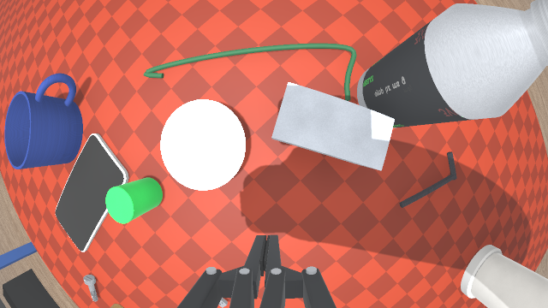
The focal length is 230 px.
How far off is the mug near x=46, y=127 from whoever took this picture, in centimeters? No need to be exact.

15

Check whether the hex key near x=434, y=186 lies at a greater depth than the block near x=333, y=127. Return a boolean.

True

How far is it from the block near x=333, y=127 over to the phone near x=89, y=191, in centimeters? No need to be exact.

27

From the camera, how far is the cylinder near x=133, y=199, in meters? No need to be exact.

0.16

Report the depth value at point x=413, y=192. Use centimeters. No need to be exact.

21

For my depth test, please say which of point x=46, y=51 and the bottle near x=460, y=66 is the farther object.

point x=46, y=51

